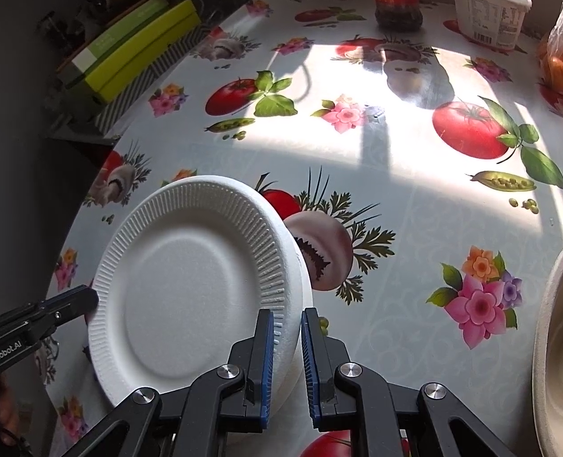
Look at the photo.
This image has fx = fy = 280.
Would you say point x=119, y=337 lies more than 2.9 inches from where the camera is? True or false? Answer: True.
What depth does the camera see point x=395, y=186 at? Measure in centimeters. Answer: 16.9 centimeters.
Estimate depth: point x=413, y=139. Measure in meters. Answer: 0.182 meters.
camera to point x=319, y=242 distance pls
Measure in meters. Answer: 0.168 meters.
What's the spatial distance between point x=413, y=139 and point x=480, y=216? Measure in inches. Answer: 3.0 inches.
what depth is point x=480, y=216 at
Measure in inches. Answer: 5.5 inches.
